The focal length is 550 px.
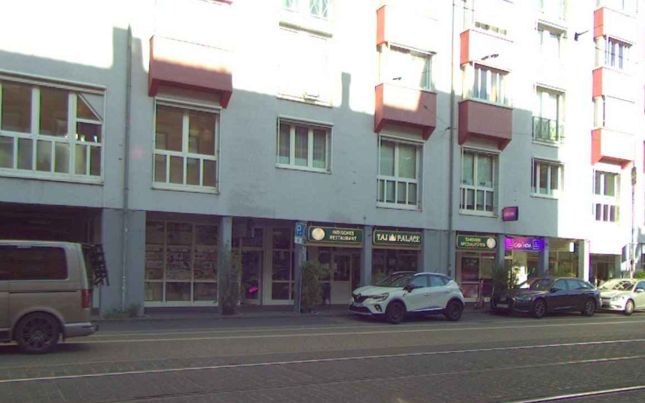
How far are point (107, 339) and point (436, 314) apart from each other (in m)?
12.5

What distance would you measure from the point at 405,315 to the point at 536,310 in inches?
228

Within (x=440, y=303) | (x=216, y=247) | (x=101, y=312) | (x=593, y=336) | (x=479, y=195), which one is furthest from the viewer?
(x=479, y=195)

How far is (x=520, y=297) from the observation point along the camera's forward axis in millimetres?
20956

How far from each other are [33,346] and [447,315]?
13.8 m

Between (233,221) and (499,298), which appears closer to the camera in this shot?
(233,221)

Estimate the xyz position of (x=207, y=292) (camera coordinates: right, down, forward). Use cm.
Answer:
(-435, 329, 2012)

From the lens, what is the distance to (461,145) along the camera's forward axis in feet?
76.3

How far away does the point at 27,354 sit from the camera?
7.88m

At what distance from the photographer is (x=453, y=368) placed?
7584 millimetres

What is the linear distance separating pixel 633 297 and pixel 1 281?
24.4m

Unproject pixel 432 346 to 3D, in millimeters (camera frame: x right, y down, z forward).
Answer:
(1887, 2425, 9551)

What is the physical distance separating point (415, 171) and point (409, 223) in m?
2.02

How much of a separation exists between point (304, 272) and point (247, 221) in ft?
8.38

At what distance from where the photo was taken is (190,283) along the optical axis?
64.6 ft

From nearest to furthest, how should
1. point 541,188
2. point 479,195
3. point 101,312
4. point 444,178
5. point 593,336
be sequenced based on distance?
point 101,312 < point 593,336 < point 444,178 < point 479,195 < point 541,188

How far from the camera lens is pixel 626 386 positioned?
6.85 metres

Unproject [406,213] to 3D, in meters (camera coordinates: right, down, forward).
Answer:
(3.18, 0.46, 21.53)

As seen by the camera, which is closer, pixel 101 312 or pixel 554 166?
pixel 101 312

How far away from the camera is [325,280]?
22876 millimetres

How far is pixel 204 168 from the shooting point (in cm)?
2022

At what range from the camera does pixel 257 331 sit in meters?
12.4

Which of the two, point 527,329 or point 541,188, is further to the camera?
point 541,188
